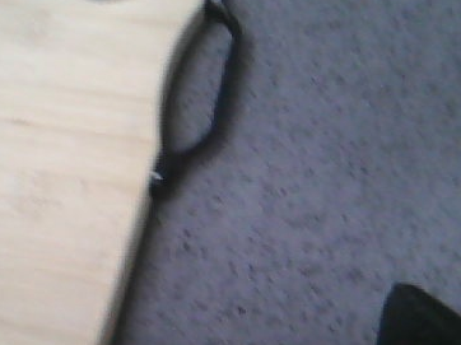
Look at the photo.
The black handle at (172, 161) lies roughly 130 mm from the fingertips.
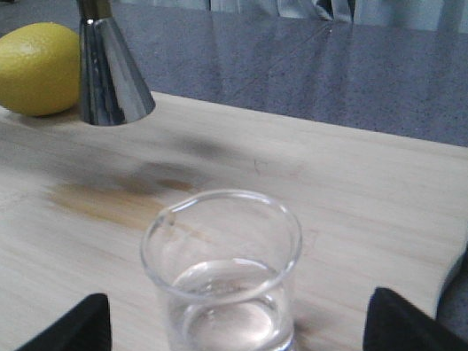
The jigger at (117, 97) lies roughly 149 mm from the fingertips.
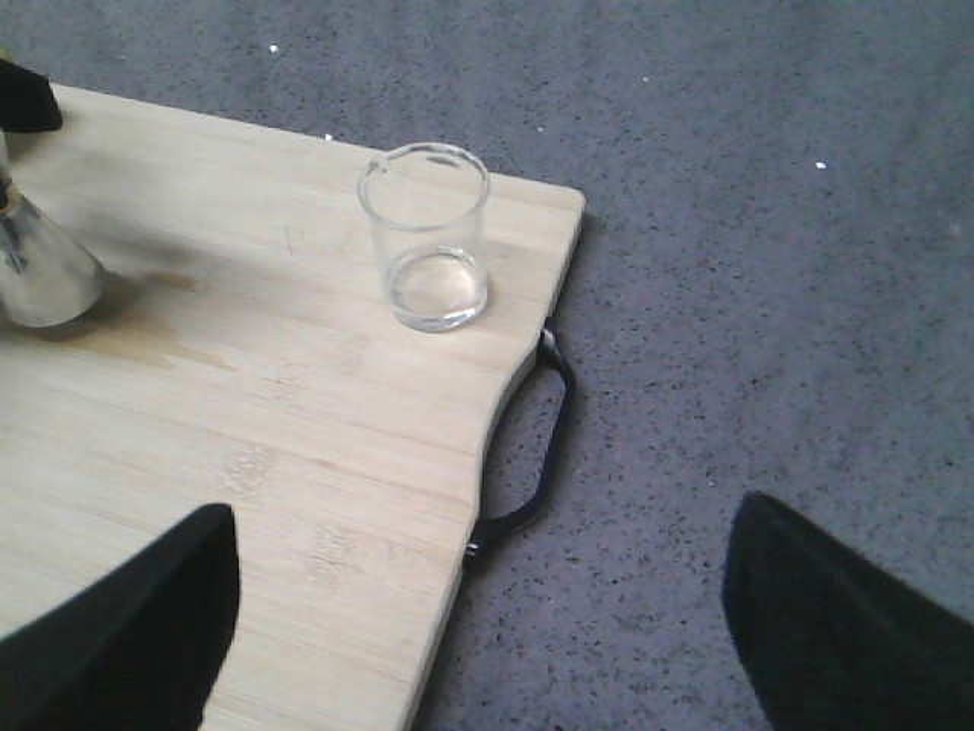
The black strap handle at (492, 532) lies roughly 144 mm from the fingertips.
